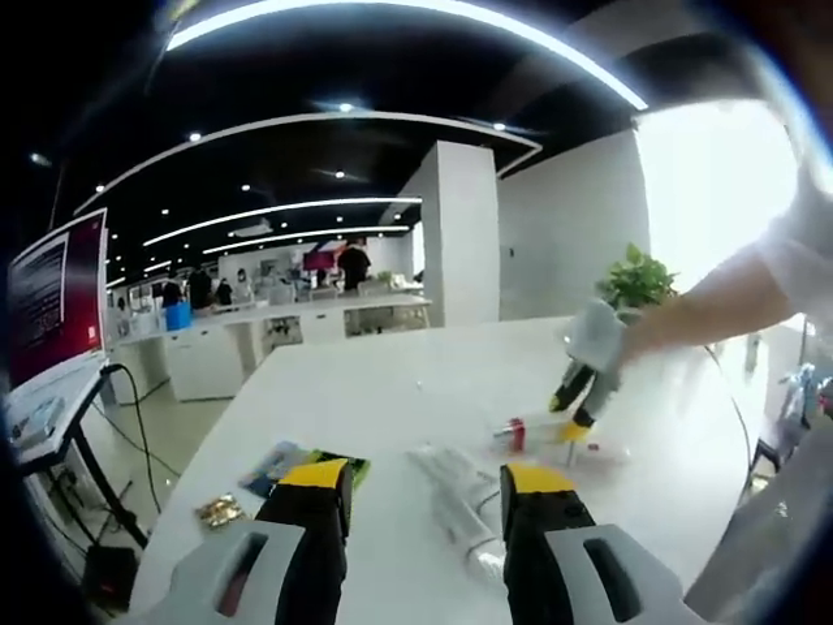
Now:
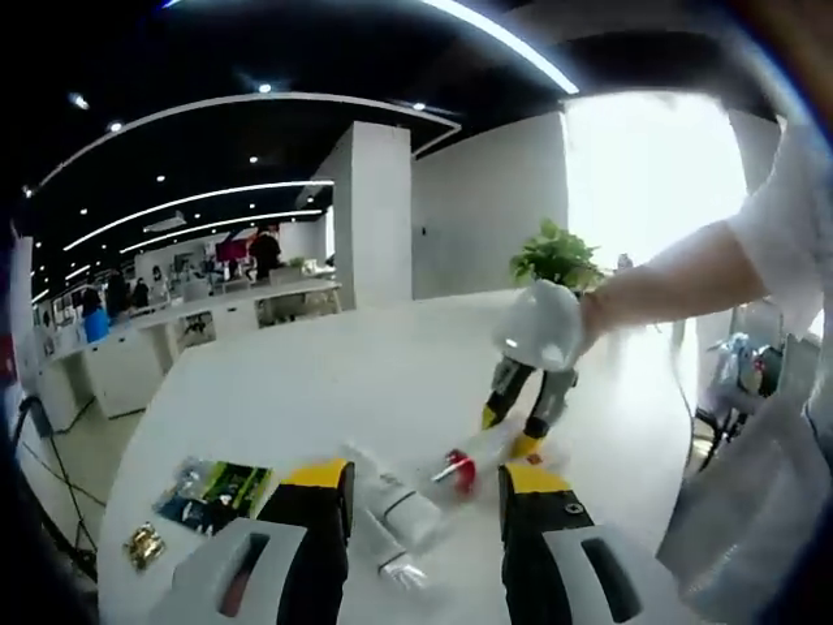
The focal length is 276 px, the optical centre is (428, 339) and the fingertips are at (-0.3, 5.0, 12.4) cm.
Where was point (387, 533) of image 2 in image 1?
[480, 521]
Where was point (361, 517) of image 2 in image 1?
[456, 508]
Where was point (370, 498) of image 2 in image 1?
[467, 491]
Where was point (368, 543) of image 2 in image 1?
[463, 529]
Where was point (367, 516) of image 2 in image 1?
[464, 507]
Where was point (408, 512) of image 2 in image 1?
[497, 505]
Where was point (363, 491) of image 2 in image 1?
[461, 486]
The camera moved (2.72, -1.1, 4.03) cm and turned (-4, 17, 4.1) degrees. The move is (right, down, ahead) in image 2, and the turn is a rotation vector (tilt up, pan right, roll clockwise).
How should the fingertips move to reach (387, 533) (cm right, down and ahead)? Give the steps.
Same point in image 1: (480, 521)
Lens distortion: too large to triangulate
Depth ~ 18.5 cm
Right of the camera ~ -3.4 cm
Down from the camera ~ 16.0 cm
Offset = (right, down, depth) - fingertips = (-3.4, 16.0, 18.5) - (-0.3, 5.0, 12.4) = (-3.1, 11.0, 6.1) cm
Would closing now pinch that exact spot? no
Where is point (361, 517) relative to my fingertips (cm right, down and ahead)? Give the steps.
Same point in image 1: (456, 508)
Lens distortion: too large to triangulate
Depth ~ 19.8 cm
Right of the camera ~ -5.8 cm
Down from the camera ~ 15.4 cm
Offset = (right, down, depth) - fingertips = (-5.8, 15.4, 19.8) - (-0.3, 5.0, 12.4) = (-5.5, 10.4, 7.4) cm
Would closing now pinch that exact spot? no
